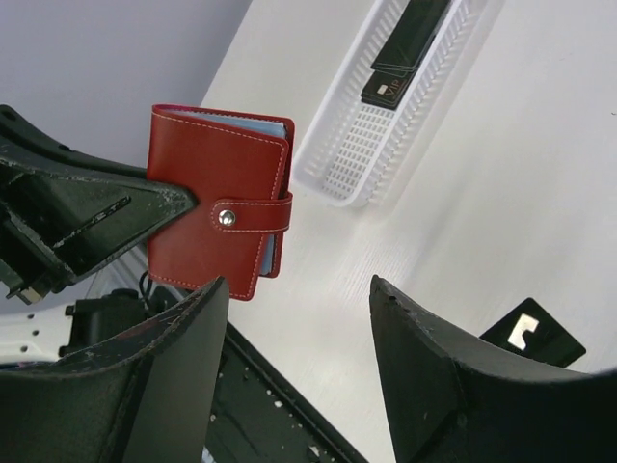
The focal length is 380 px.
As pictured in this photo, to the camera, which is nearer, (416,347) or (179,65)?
(416,347)

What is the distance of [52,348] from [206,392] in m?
0.391

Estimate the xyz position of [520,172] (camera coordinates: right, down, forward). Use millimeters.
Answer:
(188, -55, 332)

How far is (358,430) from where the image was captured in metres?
0.362

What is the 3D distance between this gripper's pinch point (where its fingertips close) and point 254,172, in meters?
0.084

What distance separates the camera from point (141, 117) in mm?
688

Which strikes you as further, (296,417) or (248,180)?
(296,417)

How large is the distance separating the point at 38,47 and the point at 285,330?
0.550 metres

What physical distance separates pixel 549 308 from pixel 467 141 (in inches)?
6.69

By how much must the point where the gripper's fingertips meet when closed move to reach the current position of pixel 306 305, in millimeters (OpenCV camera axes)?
(1, 61, 284)

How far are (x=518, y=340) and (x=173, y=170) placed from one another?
288 mm

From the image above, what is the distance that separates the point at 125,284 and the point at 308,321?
406mm

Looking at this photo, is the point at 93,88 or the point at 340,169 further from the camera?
the point at 93,88

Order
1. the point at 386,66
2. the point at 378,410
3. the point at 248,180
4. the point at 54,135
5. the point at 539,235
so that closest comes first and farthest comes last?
the point at 248,180 < the point at 539,235 < the point at 378,410 < the point at 386,66 < the point at 54,135

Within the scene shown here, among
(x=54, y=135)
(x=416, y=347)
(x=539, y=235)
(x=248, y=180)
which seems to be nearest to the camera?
(x=416, y=347)

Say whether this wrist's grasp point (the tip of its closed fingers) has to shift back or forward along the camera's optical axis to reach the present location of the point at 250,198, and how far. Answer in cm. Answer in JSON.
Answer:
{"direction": "forward", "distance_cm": 6.5}

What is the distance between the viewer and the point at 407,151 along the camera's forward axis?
0.405 meters

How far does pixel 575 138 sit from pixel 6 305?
33.79 inches

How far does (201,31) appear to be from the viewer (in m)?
0.697

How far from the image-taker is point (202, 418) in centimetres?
11.0

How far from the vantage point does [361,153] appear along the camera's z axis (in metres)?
0.435

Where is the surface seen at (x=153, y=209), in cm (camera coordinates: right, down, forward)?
(-8.7, -1.4, 21.3)

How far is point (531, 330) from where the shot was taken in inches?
11.74

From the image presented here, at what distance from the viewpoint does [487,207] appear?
342 mm

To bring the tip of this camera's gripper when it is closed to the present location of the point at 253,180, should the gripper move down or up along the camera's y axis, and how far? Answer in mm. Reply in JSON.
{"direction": "up", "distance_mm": 50}

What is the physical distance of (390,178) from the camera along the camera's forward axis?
40.8 centimetres

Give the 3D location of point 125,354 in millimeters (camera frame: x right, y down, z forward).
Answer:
(-37, 24, 75)
